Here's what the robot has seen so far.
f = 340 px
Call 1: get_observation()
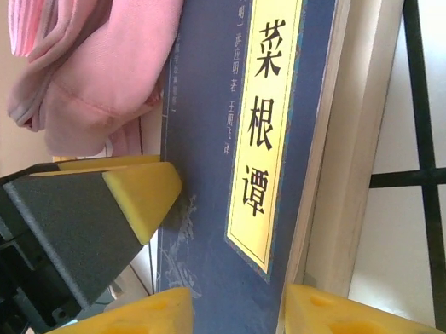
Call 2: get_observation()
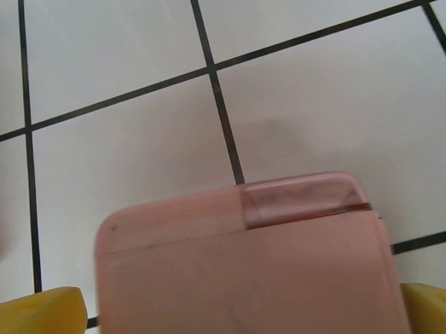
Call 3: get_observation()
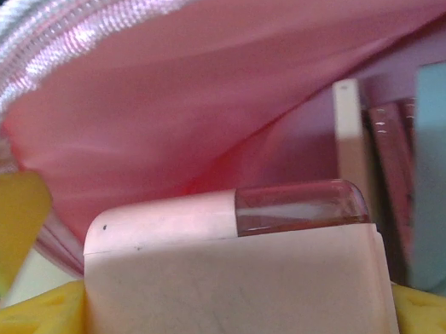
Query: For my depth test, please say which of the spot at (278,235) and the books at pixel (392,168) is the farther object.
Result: the books at pixel (392,168)
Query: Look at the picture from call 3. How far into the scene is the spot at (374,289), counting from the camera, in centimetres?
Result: 6.9 centimeters
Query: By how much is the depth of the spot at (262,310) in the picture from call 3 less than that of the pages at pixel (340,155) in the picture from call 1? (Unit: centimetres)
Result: 2.5 centimeters
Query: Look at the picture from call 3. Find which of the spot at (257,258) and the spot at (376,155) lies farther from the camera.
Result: the spot at (376,155)
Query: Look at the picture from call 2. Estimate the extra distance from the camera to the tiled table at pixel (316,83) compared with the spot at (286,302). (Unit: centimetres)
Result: 7.6 centimeters
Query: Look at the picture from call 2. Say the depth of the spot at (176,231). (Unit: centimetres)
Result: 8.5 centimeters
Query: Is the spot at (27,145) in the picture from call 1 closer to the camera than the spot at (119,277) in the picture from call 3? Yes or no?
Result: no
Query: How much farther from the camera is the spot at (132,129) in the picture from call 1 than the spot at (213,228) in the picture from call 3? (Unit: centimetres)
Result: 17.4 centimeters
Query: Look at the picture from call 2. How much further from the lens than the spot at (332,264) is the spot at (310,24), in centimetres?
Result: 8.3 centimeters
